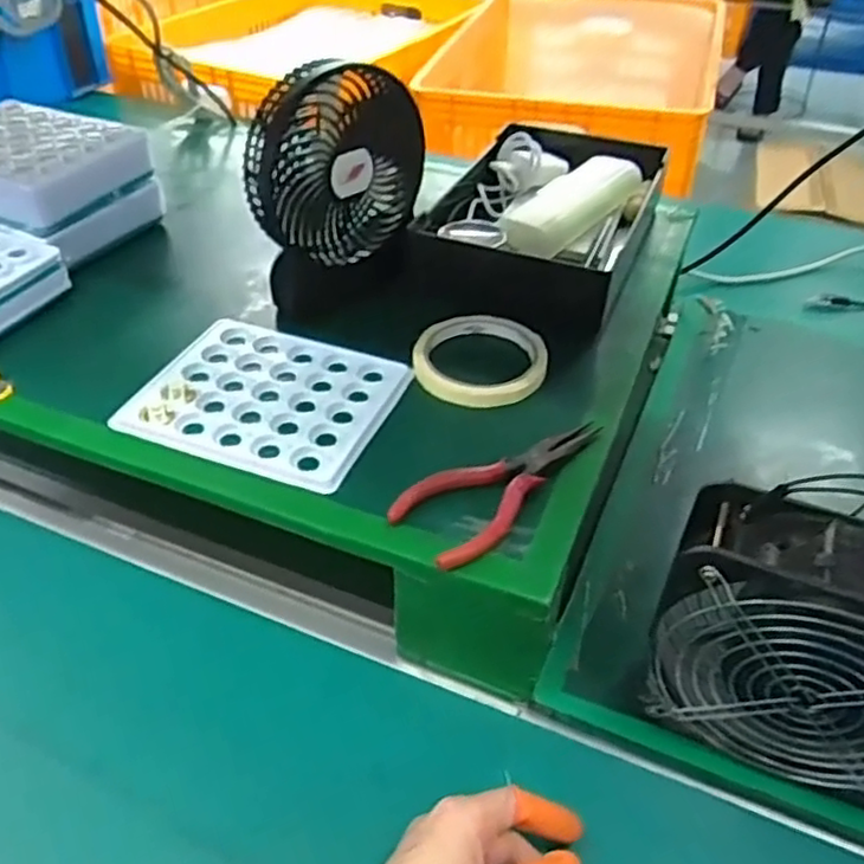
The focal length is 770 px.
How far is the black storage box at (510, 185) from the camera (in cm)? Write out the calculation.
Edges: (413, 220), (623, 288)
True size ≈ 19.0 cm
Size in the image = √((623 - 413)² + (288 - 220)²) = 221 px
Distance from the camera = focal length × true size / size in the image = 770 × 19.0 / 221 = 66.2 cm
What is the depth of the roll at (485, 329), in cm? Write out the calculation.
Edges: (412, 361), (548, 361)
True size ≈ 9.7 cm
Size in the image = 548 - 412 = 136 px
Distance from the camera = focal length × true size / size in the image = 770 × 9.7 / 136 = 54.9 cm
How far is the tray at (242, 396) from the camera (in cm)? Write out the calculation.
Edges: (109, 426), (411, 373)
True size ≈ 20.5 cm
Size in the image = √((411 - 109)² + (426 - 373)²) = 307 px
Distance from the camera = focal length × true size / size in the image = 770 × 20.5 / 307 = 51.4 cm
